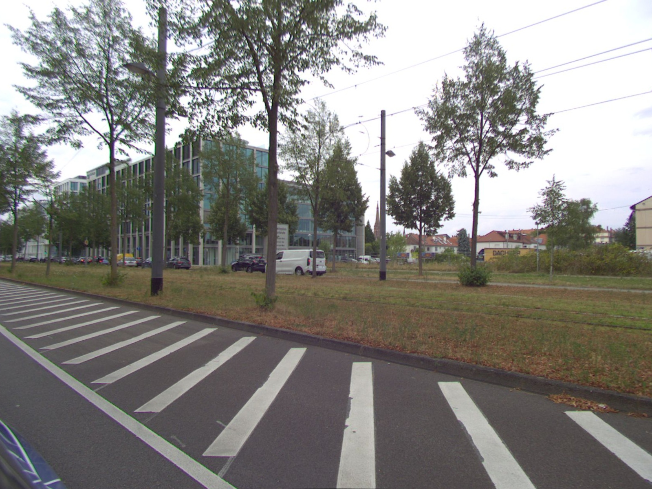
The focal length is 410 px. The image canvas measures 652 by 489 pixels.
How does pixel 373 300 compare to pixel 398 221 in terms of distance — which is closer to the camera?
pixel 373 300

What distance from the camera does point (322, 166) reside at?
25.0m

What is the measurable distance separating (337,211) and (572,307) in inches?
1212

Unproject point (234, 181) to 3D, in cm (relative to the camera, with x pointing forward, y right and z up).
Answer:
(3179, -707, 473)

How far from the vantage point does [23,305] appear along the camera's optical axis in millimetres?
12396

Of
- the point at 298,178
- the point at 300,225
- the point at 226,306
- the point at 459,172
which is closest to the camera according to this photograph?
the point at 226,306

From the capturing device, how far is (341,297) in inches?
495

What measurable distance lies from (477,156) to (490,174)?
109 centimetres

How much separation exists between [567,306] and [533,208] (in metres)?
18.4

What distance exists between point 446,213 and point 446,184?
2191mm

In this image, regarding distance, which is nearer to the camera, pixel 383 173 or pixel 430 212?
pixel 383 173

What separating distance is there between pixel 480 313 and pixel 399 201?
24640 millimetres

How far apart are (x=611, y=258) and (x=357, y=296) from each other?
28.5m

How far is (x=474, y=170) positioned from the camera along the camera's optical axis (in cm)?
1787

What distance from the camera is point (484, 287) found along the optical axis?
661 inches

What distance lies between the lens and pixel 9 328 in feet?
27.5

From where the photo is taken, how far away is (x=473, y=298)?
1163 centimetres

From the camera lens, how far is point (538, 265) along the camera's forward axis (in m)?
35.6

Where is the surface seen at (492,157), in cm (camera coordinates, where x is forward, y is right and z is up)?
(1756, 730, 371)

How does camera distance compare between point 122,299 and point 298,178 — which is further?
point 298,178

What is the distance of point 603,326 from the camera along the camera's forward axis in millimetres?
7248

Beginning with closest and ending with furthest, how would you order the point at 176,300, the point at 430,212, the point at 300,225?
the point at 176,300 → the point at 430,212 → the point at 300,225

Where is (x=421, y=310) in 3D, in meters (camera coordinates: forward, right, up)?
(9.50, 2.24, -1.50)
